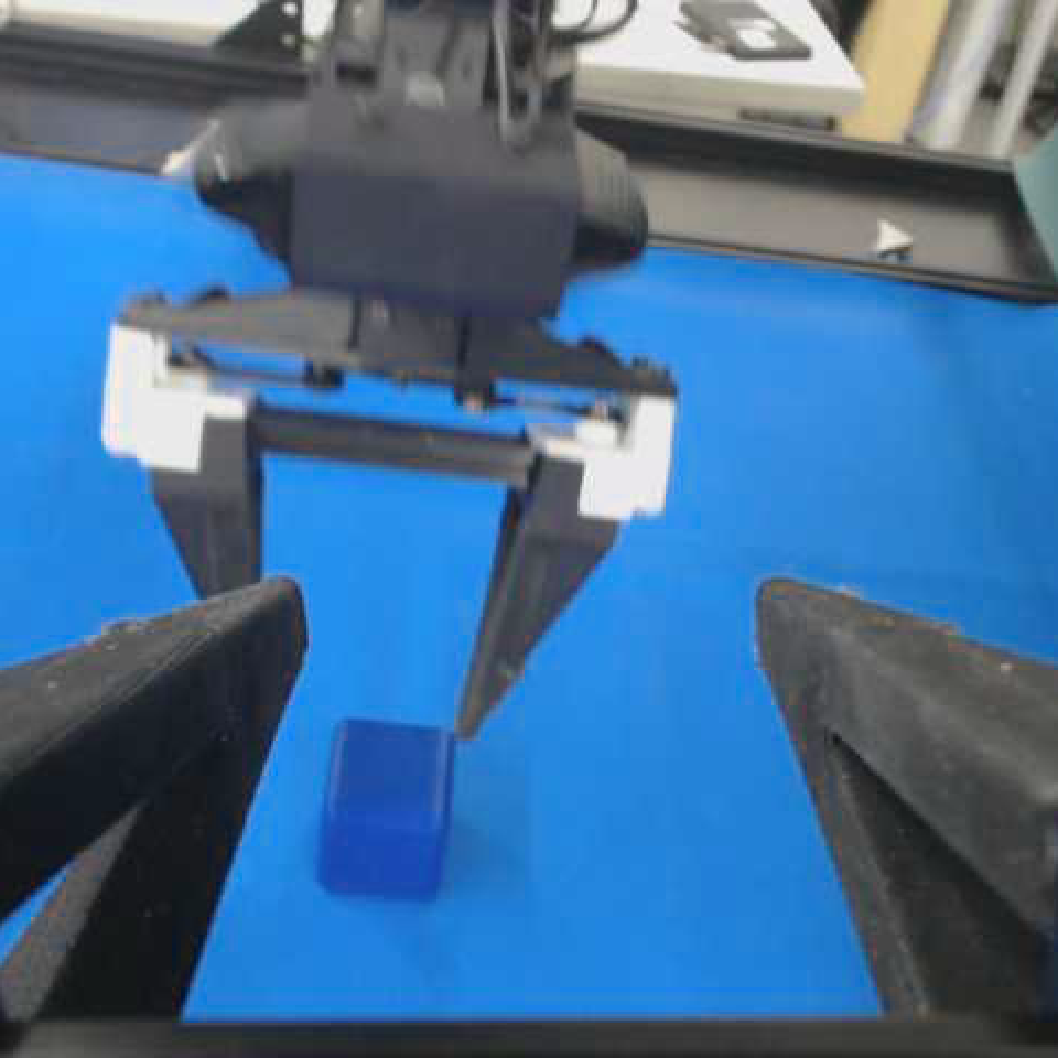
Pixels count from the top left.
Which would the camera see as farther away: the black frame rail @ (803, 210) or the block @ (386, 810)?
black frame rail
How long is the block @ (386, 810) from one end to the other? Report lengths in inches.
2.1
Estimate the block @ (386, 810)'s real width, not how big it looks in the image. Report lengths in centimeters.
3.7
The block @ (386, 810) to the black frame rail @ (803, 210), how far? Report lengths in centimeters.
57.0
